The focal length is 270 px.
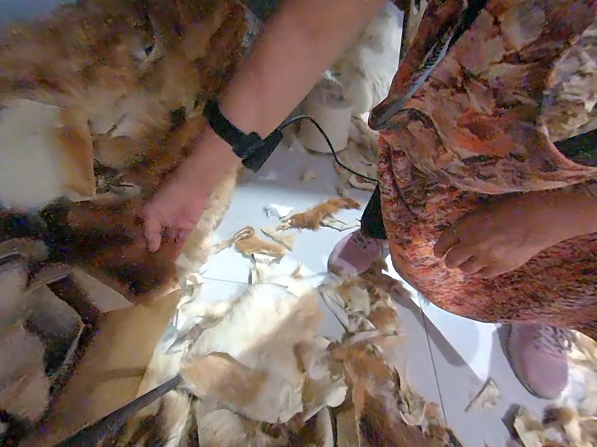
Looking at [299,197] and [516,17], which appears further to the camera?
[299,197]

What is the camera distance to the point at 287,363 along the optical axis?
40.4cm

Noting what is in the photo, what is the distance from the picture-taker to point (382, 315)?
558 mm

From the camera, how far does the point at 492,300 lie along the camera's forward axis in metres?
0.46

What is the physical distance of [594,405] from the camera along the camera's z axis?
469 millimetres

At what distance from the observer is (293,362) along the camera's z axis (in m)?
0.41

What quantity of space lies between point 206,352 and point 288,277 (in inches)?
9.01

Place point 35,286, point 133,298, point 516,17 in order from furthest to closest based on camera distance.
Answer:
point 133,298, point 35,286, point 516,17

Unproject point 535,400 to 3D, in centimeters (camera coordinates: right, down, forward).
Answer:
(43.2, 32.3, 48.6)

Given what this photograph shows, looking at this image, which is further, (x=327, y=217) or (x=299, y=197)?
(x=299, y=197)

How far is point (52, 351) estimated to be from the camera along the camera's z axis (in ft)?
0.88

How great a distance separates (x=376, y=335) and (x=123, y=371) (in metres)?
0.42

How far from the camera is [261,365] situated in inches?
15.67

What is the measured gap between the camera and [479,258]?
0.31m

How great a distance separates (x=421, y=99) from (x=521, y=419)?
57.8cm

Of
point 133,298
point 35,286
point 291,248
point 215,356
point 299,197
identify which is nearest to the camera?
point 35,286

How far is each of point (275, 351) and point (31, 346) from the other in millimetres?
286

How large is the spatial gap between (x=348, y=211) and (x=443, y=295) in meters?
0.35

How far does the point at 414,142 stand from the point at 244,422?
0.38 meters

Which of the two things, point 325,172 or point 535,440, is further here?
point 325,172

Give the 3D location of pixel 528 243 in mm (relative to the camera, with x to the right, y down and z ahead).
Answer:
(239, 21, 278)

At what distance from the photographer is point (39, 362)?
0.26m

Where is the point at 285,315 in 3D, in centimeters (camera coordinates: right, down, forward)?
(-2.3, 16.8, 48.6)
